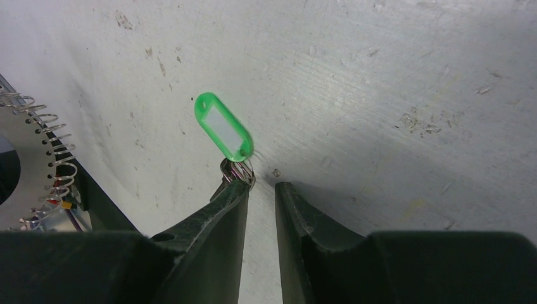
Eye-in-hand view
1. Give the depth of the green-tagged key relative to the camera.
approx. 16.1cm
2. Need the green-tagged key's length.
approx. 4.9cm
